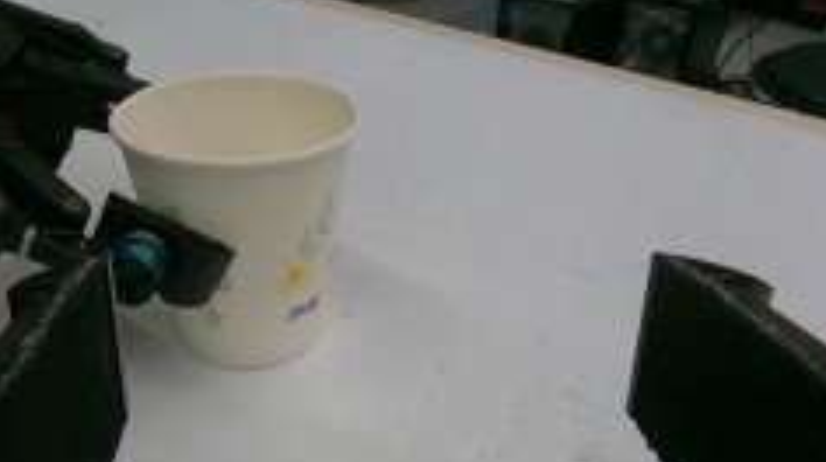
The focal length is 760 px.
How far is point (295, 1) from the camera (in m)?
0.579
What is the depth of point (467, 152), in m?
0.383
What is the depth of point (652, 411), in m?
0.105
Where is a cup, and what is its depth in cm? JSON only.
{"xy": [253, 222], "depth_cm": 22.0}
